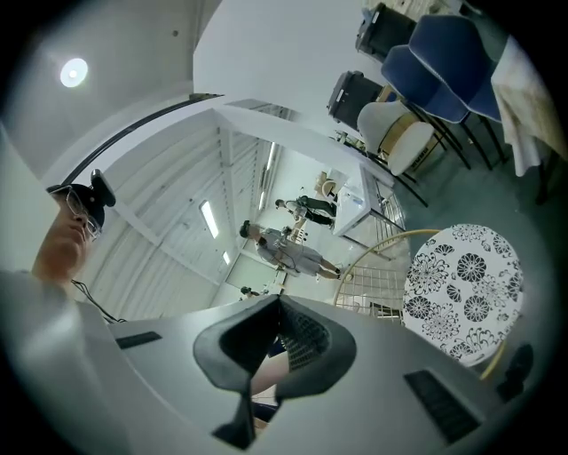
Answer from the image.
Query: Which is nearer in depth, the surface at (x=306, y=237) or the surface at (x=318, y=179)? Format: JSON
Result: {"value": "surface at (x=306, y=237)"}
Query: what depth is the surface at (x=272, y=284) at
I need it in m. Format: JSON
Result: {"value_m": 4.45}
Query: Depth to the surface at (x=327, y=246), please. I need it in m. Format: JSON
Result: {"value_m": 3.08}
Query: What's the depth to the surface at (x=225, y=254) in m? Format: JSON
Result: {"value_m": 4.19}
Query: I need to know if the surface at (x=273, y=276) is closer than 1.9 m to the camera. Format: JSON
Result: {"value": false}
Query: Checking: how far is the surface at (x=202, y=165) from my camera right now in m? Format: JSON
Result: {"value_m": 1.90}
